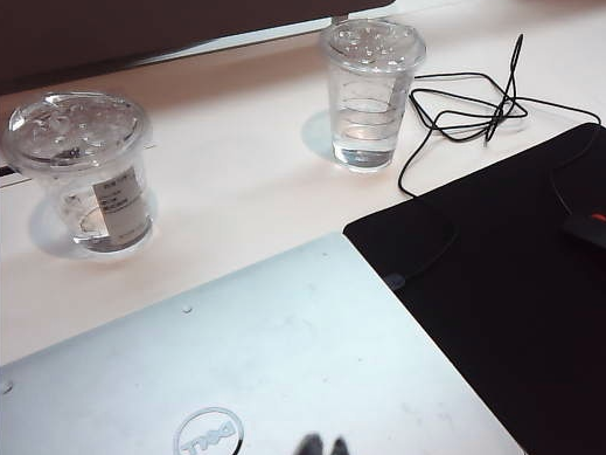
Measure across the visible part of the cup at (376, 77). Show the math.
Physical size ~ 13.7 cm
Endpoints: (369, 20), (387, 165)
Apparent size = sqrt((387 - 369)**2 + (165 - 20)**2) = 146 px
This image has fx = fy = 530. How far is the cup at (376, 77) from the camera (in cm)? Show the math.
Depth = focal length * physical size / apparent size = 530 * 13.7 / 146 = 49.7 cm
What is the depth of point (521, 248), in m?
0.48
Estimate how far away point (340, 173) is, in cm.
53.7
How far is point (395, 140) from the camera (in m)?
0.53
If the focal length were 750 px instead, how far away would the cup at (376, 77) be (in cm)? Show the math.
Depth = focal length * physical size / apparent size = 750 * 13.7 / 146 = 70.4 cm
